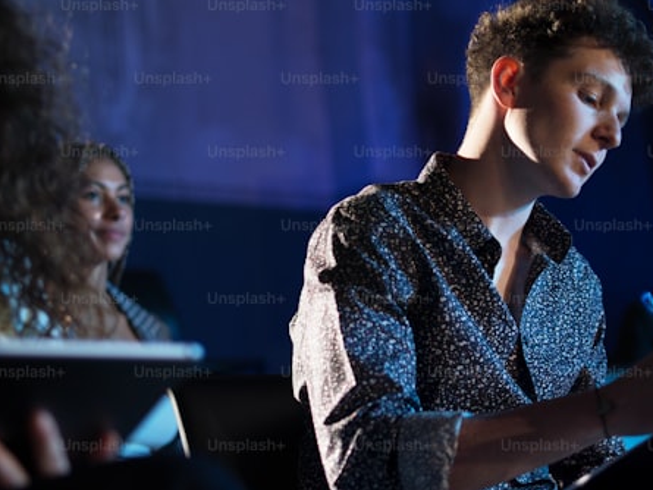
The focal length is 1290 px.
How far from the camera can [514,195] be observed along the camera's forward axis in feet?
5.60

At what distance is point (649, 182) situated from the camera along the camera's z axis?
231 inches

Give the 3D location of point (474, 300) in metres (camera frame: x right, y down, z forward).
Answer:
(0.18, 0.07, 1.60)

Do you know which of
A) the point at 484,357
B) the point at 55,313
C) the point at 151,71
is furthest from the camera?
the point at 151,71

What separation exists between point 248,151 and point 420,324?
4417 mm

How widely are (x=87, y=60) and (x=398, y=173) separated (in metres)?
1.68

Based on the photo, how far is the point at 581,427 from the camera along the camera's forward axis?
53.7 inches

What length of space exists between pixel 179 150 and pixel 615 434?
4440 millimetres

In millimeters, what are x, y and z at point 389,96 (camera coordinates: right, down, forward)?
(306, -721, 6342)

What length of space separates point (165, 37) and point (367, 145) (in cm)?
115

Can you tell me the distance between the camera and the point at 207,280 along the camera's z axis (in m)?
5.67

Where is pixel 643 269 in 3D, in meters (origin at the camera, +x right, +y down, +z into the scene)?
(1.44, 0.11, 5.89)

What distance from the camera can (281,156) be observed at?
20.0 ft

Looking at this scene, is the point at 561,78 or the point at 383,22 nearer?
the point at 561,78

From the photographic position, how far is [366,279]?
1507 mm

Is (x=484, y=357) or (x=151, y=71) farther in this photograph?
(x=151, y=71)

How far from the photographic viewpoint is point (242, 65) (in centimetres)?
599

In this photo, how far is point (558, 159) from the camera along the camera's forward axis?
167cm

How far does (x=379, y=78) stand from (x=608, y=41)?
4.61 metres

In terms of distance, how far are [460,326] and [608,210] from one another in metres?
4.56

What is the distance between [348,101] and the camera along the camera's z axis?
20.8 ft

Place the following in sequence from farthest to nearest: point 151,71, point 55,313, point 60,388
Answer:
point 151,71, point 55,313, point 60,388

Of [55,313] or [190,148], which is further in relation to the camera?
[190,148]
